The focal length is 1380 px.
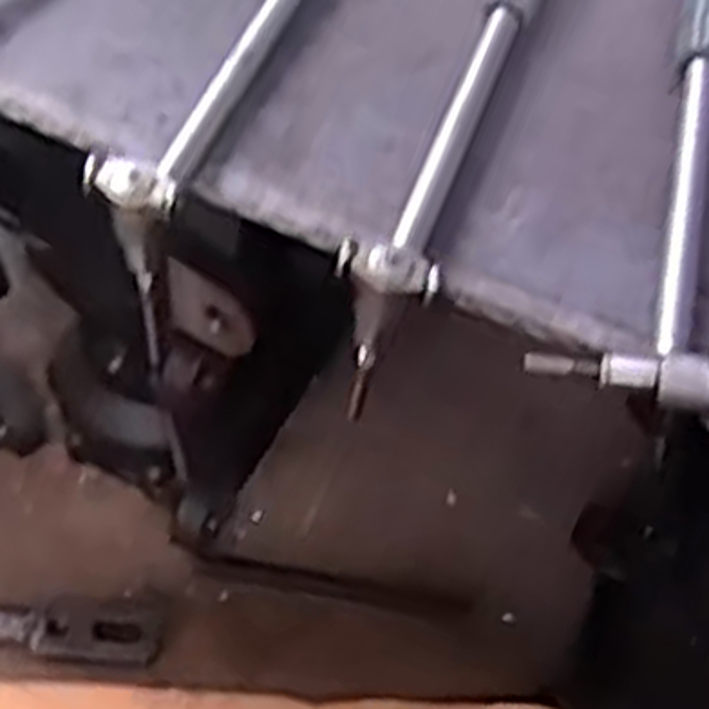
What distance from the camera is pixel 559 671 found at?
3.427ft

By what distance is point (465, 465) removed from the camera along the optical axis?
98.1cm

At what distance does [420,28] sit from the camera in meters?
0.57

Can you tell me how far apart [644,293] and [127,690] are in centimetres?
50.4

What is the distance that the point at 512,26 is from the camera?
55.6 centimetres

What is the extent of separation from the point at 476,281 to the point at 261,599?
1.638ft

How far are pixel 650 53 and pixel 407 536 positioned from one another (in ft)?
1.80

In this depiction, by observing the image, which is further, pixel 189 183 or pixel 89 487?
pixel 89 487

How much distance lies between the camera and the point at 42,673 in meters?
0.86

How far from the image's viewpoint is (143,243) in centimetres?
48.5

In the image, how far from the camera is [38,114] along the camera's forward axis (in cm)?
52.4

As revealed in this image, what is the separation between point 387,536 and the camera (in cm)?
104.8

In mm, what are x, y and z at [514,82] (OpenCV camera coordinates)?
(60, -102, 545)

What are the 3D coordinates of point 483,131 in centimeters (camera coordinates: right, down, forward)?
(4.7, -8.1, 52.6)

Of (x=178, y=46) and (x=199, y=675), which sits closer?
(x=178, y=46)

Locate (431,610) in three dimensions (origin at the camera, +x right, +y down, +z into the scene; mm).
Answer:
(55, 182, 967)

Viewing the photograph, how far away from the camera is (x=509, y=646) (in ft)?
3.21

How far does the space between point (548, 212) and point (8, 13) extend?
22.7 centimetres

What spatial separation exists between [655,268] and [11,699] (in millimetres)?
540

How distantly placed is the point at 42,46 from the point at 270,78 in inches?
3.54
